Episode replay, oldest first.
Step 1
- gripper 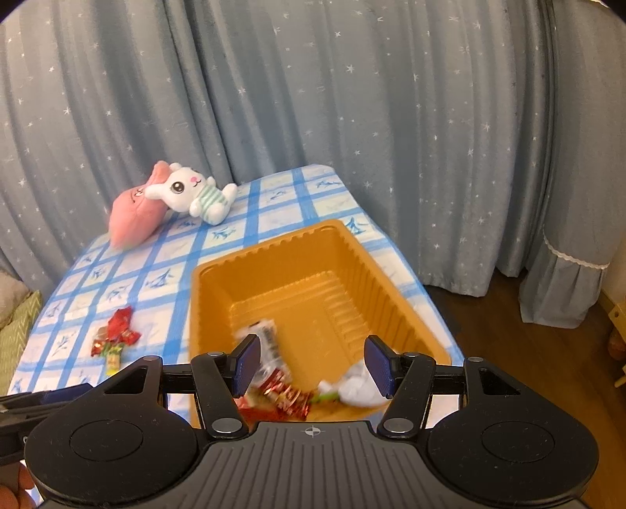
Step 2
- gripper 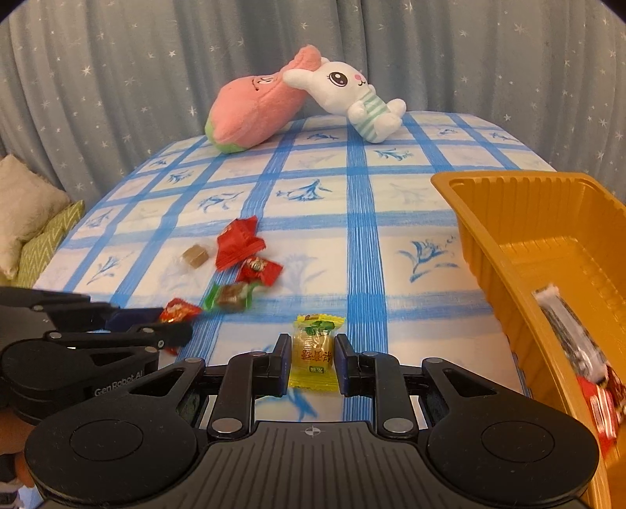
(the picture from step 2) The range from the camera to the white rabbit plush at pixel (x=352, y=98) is 369mm.
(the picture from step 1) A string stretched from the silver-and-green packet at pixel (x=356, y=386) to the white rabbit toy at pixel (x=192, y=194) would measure 511mm.
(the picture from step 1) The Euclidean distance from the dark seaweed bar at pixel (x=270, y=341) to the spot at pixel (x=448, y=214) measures 976mm.
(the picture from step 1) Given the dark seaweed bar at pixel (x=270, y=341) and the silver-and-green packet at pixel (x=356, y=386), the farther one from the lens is the dark seaweed bar.
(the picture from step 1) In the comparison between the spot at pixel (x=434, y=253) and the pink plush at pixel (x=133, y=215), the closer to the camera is the pink plush at pixel (x=133, y=215).
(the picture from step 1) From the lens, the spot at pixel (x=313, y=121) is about 762mm away.
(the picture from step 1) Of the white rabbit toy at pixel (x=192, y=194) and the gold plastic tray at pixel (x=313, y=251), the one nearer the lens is the gold plastic tray.
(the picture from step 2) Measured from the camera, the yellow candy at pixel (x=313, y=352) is 130mm away.
